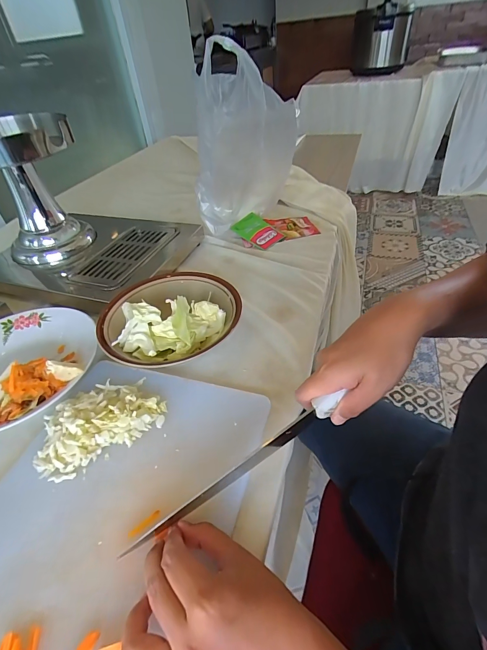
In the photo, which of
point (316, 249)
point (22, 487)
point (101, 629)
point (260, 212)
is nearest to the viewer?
point (101, 629)

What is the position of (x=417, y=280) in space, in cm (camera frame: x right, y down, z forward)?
(88.8, -22.8, 166.8)

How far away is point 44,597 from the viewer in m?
0.243

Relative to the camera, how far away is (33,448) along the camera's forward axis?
0.333 metres

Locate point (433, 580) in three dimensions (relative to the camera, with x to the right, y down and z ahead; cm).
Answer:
(15.9, 21.3, 27.3)

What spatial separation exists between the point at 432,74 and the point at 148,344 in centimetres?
263.7

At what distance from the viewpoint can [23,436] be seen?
13.87 inches

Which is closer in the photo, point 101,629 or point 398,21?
point 101,629

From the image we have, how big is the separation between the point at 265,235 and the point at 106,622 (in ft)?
1.887

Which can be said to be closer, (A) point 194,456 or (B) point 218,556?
(B) point 218,556

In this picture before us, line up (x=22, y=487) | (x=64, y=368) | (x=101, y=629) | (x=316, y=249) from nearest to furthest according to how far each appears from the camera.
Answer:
(x=101, y=629)
(x=22, y=487)
(x=64, y=368)
(x=316, y=249)

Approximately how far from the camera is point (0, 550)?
270mm

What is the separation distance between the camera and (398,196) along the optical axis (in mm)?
2444

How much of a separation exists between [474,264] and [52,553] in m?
0.490

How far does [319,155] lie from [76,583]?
1236mm

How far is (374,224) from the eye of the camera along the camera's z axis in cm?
214.6

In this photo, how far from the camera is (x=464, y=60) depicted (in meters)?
2.058

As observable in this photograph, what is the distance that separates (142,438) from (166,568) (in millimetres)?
135

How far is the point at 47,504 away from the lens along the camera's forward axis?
0.962ft

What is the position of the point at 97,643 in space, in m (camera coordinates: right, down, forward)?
(-0.098, 0.213, 0.219)

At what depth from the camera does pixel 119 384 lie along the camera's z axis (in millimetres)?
385

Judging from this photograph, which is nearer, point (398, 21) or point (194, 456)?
point (194, 456)

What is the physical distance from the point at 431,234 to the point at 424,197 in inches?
22.58
